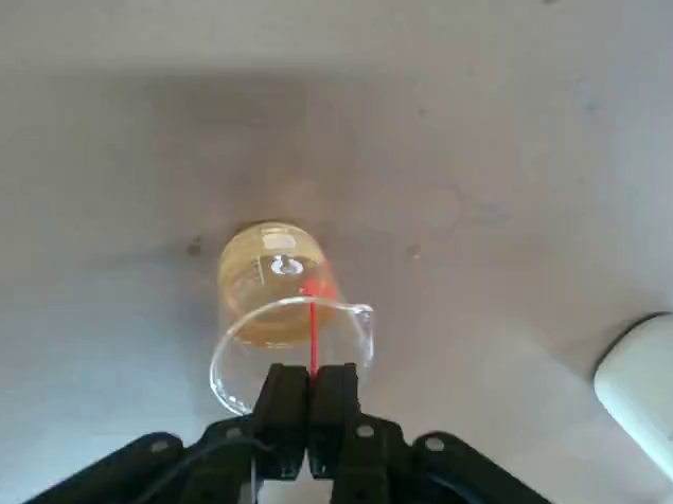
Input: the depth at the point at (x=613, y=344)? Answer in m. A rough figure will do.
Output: 0.41
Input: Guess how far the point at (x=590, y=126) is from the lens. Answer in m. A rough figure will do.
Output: 0.28
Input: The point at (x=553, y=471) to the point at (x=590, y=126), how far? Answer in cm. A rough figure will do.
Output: 45
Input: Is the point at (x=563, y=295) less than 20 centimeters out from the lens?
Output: Nope.
